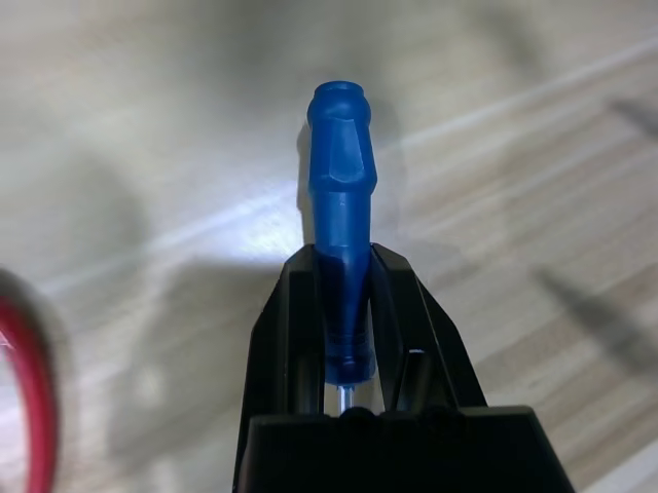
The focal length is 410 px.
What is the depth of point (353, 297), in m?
0.12
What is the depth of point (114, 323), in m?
0.14
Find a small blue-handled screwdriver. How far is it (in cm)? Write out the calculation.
Pixel: (343, 195)
Endpoints: (340, 81), (345, 385)
Size in the image = √((345 − 340)² + (385 − 81)²) = 304 px
Real size ≈ 9.0 cm
Depth = focal length × real size / size in the image = 410 × 9.0 / 304 = 12.1 cm
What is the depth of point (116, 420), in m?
0.14
